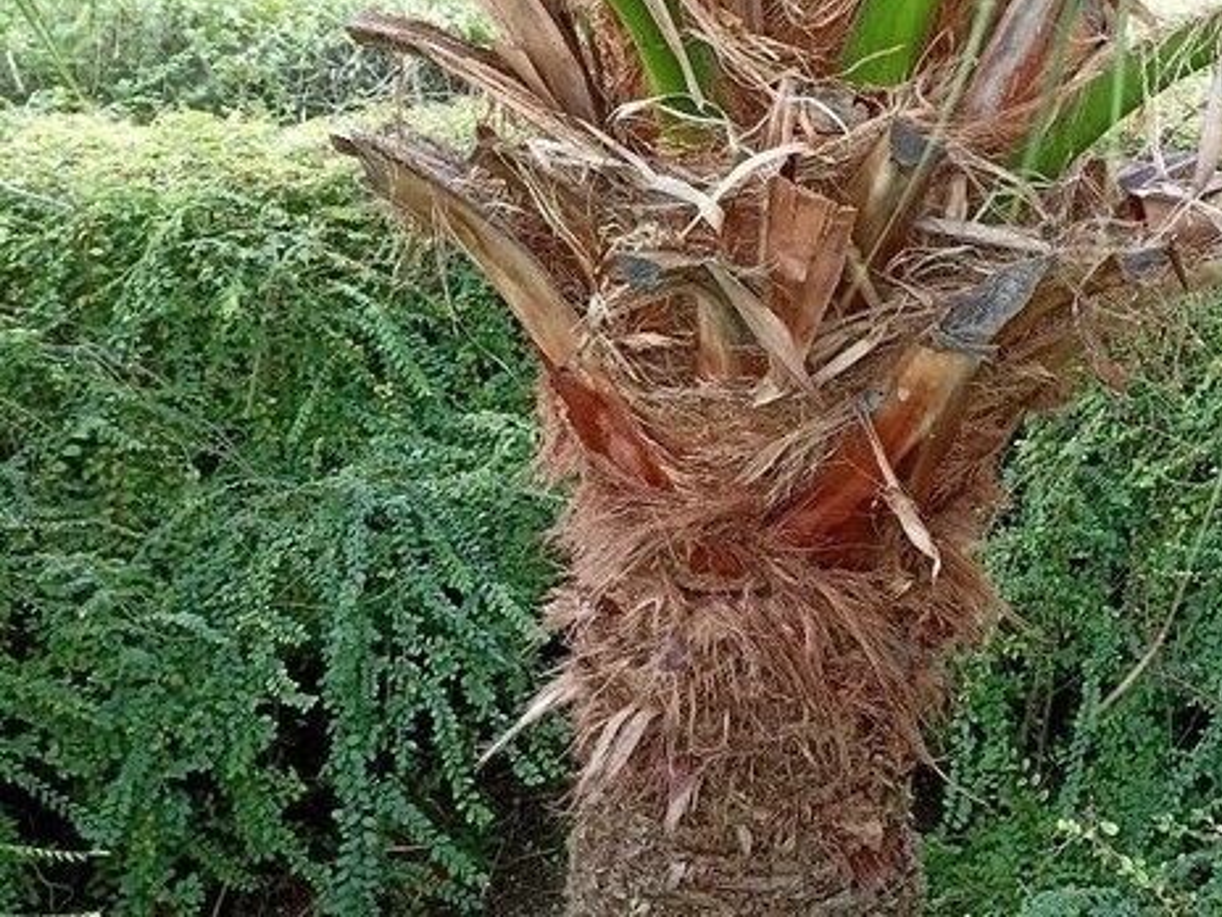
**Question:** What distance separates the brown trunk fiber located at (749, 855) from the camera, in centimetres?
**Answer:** about 242.9 centimetres

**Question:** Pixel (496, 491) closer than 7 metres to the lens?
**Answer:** yes

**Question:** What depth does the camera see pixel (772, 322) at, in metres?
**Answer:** about 2.226 metres

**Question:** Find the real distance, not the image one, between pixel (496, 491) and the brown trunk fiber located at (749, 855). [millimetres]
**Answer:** about 1051 millimetres

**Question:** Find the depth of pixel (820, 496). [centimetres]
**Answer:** about 234.3 centimetres

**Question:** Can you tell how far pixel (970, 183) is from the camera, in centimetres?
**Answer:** about 230.3 centimetres

